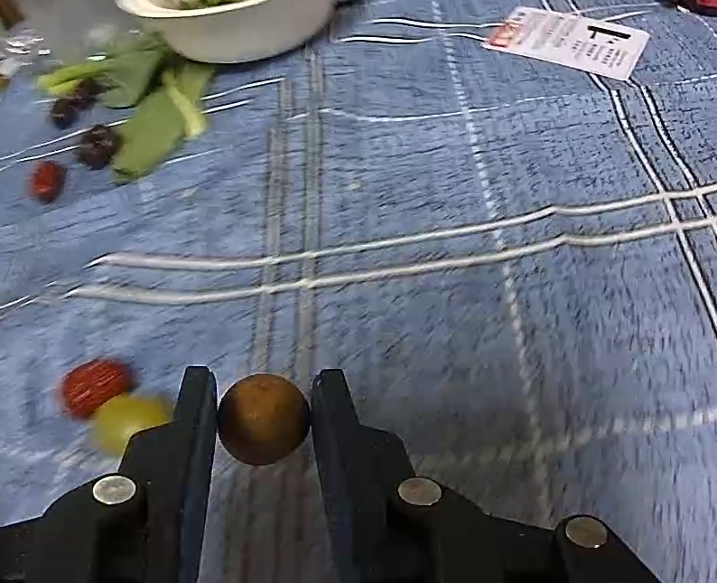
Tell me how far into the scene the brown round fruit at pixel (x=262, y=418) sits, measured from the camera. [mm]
Looks like 114 mm.
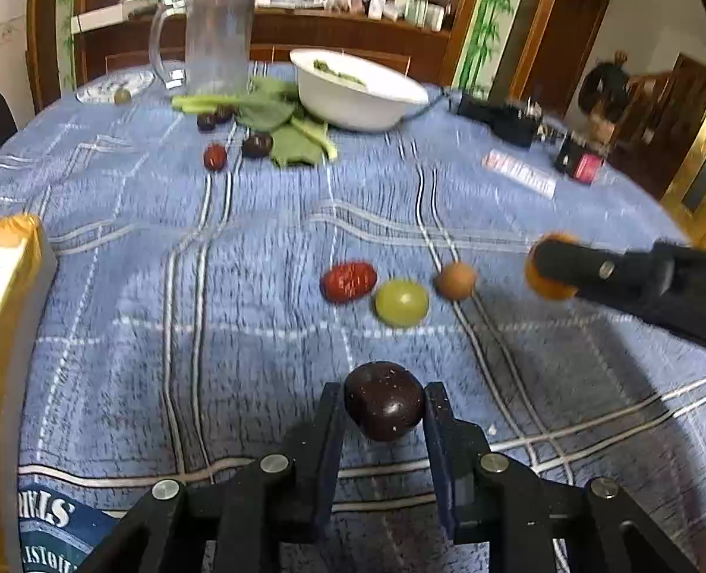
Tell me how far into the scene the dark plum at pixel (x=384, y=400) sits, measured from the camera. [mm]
Looks like 109 mm.
